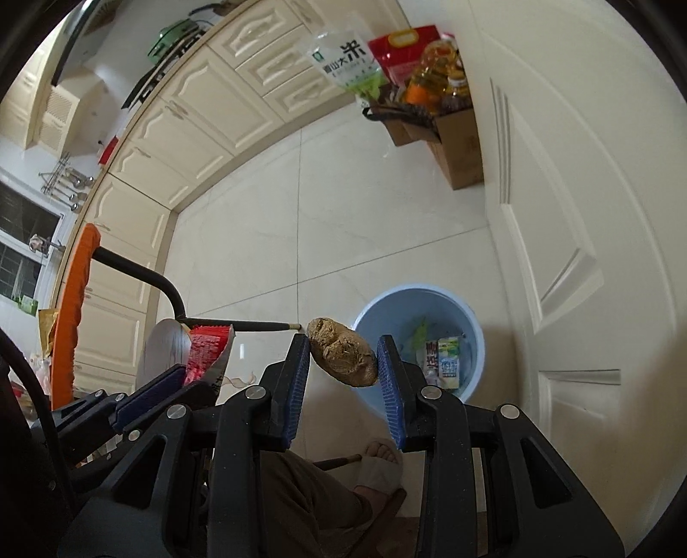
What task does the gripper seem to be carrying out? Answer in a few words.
Dropping a brown lump into a bin
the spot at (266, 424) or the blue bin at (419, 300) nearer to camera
The spot at (266, 424).
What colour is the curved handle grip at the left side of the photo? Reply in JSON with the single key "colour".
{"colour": "orange"}
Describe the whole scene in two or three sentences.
A black two-fingered gripper holds a lumpy brown object above a pale tiled kitchen floor, near a round light blue container with some packets inside. Cream cabinets run along the left, and a white panelled door stands on the right. At the far end there is a cardboard box with bottles and bags, and a person's sandalled foot shows at the bottom.
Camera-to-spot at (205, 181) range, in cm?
Approx. 149.8 cm.
